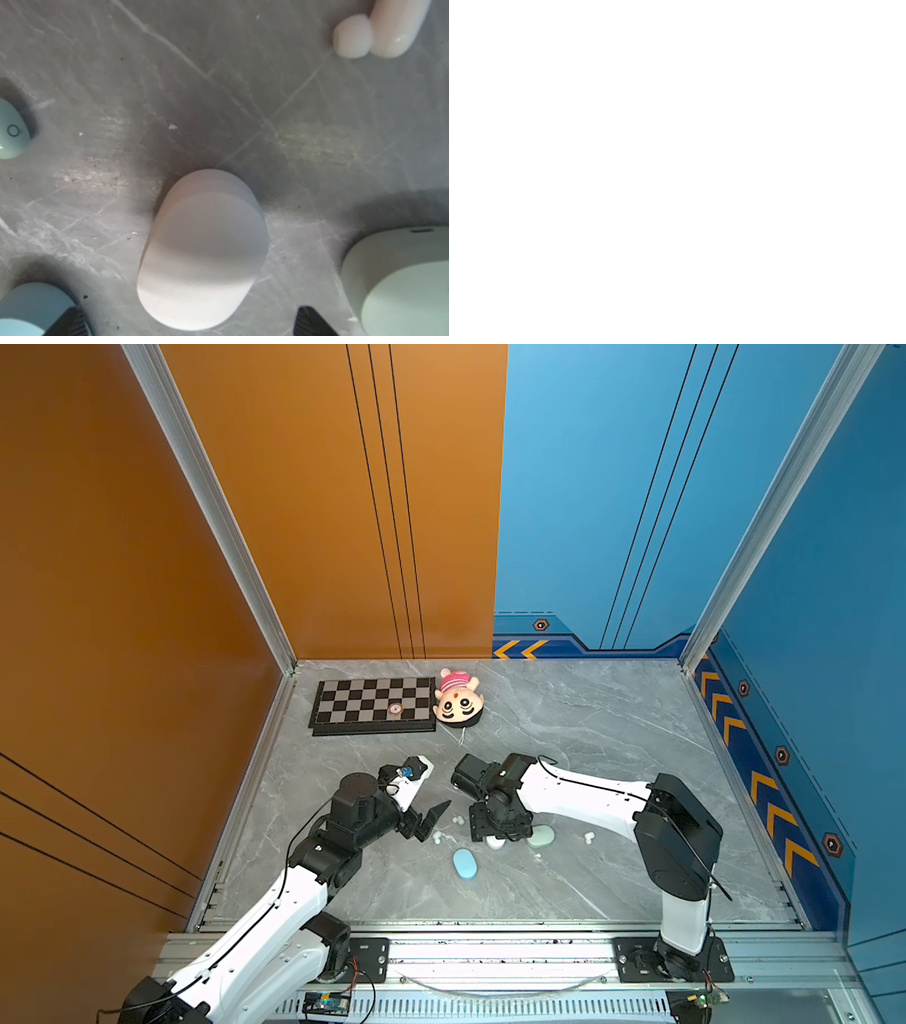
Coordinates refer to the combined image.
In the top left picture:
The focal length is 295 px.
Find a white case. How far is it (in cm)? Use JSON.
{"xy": [203, 250], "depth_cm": 9.7}
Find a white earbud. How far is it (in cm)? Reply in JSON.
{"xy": [384, 19], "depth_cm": 8.9}
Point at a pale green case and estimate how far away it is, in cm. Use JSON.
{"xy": [438, 289], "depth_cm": 10.2}
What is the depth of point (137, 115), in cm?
11.2
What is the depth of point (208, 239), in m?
0.097
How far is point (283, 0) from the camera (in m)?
0.097
